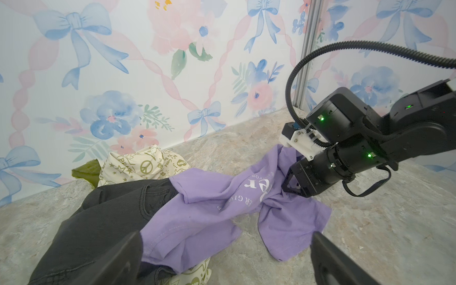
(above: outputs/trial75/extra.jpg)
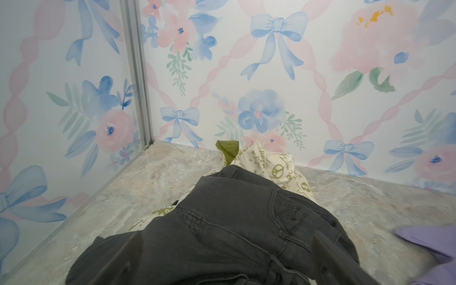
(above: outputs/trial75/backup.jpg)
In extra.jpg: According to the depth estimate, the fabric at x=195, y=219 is 0.266 m from the camera.
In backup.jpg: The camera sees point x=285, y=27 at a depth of 0.457 m.
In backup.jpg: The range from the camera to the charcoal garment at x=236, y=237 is 0.242 m.
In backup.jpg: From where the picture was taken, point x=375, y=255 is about 0.349 m away.
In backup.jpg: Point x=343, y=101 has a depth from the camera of 0.510 m.
